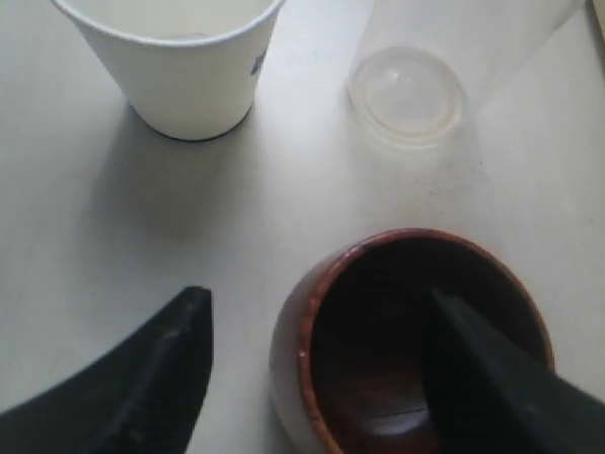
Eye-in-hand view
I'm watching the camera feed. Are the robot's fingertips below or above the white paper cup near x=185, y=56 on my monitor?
Below
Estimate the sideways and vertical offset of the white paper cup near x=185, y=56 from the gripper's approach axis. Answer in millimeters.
39 mm left / 57 mm up
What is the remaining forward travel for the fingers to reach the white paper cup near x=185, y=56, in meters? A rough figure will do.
Around 0.05 m
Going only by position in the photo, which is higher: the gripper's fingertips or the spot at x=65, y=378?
The gripper's fingertips
